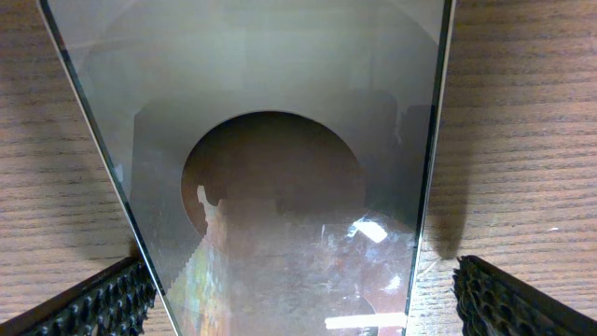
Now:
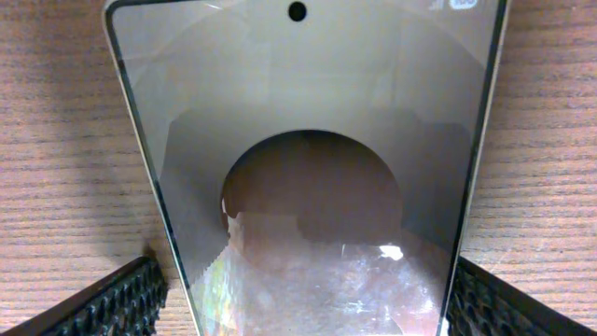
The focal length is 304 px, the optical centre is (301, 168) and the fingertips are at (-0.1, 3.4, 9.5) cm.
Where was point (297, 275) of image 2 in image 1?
[266, 259]
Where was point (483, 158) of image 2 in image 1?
[440, 137]
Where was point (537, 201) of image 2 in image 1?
[490, 177]
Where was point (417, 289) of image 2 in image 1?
[384, 266]
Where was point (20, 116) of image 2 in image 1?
out of view
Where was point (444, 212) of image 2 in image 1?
[402, 190]
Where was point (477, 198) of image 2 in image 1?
[435, 176]
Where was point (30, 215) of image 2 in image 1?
out of view
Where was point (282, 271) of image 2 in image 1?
[251, 255]
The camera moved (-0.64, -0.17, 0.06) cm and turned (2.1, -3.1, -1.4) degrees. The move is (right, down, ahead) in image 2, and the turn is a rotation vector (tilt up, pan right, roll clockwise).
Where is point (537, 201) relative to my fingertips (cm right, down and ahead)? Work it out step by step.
Match in image 1: (490, 177)
Lens distortion: small
Without the rotation = (490, 177) rotated by (-2.1, 3.1, 1.4) degrees = (514, 194)
Parallax in x = 514 - 537 = -23 px
Pixels from centre = 514 - 301 = 213 px
Depth = (focal length · move right - pixels from centre · move ahead) / parallax = (304 · (-0.64) - 213 · 0.06) / (-23) = (-194.56 - 12.78) / (-23) = -207.34 / (-23) = 9.0 cm
Right of the camera = (x - centre x) · depth / focal length = (537 - 301) · 9.0 / 304 = 7.0 cm
Down from the camera = (y - centre y) · depth / focal length = (201 - 168) · 9.0 / 304 = 1.0 cm
Offset = (right, down, depth) - fingertips = (7.0, 1.0, 9.0) - (-0.1, 3.4, 9.5) = (7.1, -2.4, -0.5) cm
Between the fingers? no
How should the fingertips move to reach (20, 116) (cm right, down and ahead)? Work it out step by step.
Match in image 1: out of view, so can't triangulate
Estimated depth ≈ 7.6 cm
Right of the camera = (x - centre x) · depth / focal length = (20 - 301) · 7.6 / 304 = -7.0 cm
Down from the camera = (y - centre y) · depth / focal length = (116 - 168) · 7.6 / 304 = -1.3 cm
Offset = (right, down, depth) - fingertips = (-7.0, -1.3, 7.6) - (-0.1, 3.4, 9.5) = (-6.9, -4.7, -1.9) cm
Between the fingers? no
